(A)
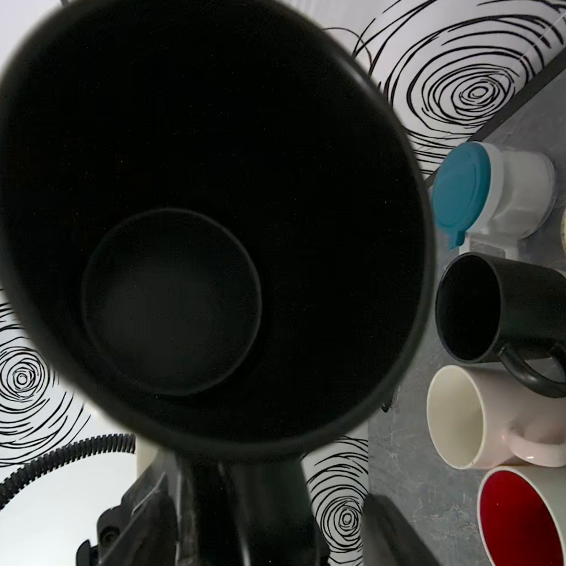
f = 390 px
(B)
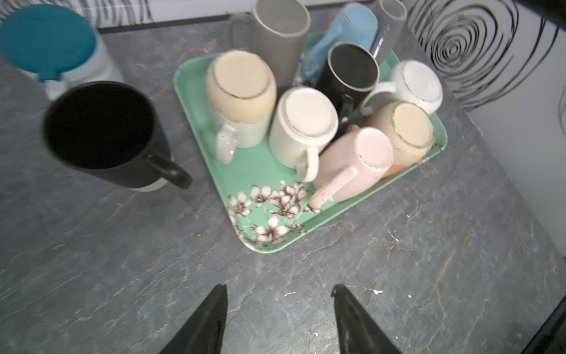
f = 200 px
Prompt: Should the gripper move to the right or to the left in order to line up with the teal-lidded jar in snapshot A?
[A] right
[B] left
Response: A

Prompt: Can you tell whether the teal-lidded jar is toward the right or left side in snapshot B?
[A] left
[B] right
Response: A

